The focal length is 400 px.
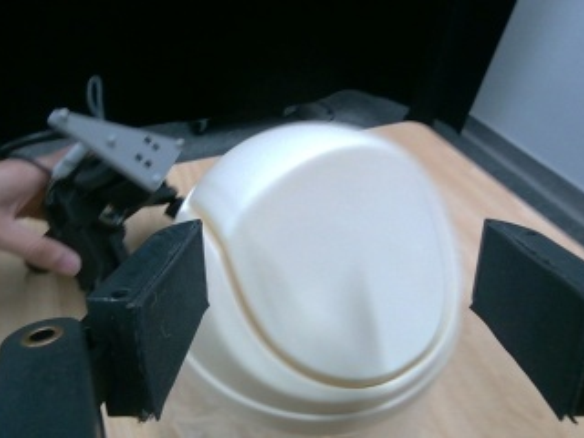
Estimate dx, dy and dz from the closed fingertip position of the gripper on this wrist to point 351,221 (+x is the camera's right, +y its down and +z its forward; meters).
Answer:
(0.009, -0.007, 0.033)

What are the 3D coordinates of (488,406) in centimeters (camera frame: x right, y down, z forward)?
(14.0, 13.4, 27.6)

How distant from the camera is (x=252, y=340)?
0.434ft

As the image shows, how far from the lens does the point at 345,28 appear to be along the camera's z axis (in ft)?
4.815

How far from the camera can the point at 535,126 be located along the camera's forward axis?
4.896 feet

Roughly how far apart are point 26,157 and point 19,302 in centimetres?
12.6

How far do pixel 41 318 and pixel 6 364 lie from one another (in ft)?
0.997

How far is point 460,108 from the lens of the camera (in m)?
1.537

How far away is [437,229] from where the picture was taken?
0.170 meters

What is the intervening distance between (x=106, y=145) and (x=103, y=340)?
0.206 meters

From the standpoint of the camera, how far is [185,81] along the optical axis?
135.0 cm

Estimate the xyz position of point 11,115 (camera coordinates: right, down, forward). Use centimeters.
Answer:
(-80.7, -29.8, 116.5)

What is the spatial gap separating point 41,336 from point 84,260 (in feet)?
0.753

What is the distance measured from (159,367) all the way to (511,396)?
297 millimetres

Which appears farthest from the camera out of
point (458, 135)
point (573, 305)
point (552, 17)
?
point (458, 135)

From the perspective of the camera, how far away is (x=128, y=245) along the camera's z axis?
36.9cm

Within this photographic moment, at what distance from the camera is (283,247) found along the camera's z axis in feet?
0.446

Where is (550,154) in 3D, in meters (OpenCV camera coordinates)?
(0.987, -0.248, 1.467)

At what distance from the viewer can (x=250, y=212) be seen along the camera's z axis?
132 millimetres

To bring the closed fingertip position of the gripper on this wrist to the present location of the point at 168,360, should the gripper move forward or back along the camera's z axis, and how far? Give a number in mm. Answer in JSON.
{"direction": "back", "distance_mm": 35}

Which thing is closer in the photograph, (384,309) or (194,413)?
(384,309)

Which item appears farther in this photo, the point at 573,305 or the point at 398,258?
the point at 398,258

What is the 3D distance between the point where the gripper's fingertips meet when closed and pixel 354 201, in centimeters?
3.7

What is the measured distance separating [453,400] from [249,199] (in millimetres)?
238

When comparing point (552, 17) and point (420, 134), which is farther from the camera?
point (552, 17)

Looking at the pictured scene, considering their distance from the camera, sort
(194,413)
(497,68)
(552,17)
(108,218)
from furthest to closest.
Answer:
(497,68)
(552,17)
(108,218)
(194,413)

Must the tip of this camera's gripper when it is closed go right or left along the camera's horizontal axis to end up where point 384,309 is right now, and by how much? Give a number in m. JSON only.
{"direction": "right", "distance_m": 0.021}
